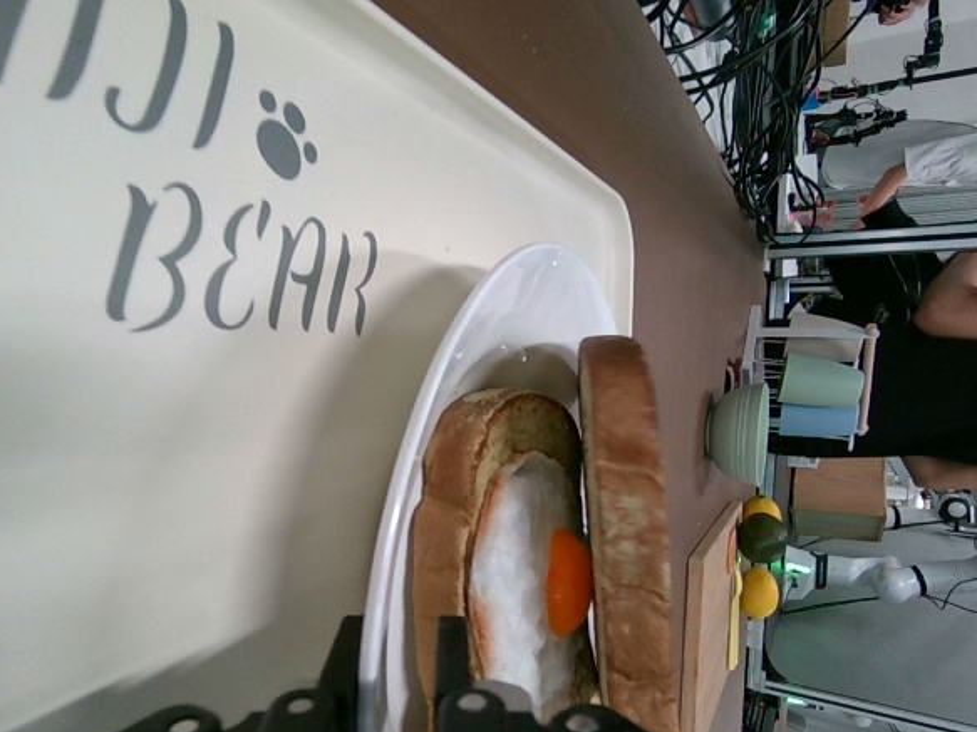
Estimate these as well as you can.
Input: What is the remaining forward travel for the fingers to reach the bread at <629, 535> in cm? Number only.
Output: 0.5
Input: how far forward along the gripper's pointing direction is the fried egg at <565, 578> relative to the finger tips
Use cm. Number only.
Output: 3.2
Input: Is the bread at <629, 535> right of the gripper or left of it?
Output: right
Input: For this frame, decide whether the end effector is aligned with the fried egg at <565, 578> to within 2 centimeters. True or false?
Output: false
Input: In image space from the wrist cam, does the gripper go up or down toward the bread at <629, 535>?
Output: up
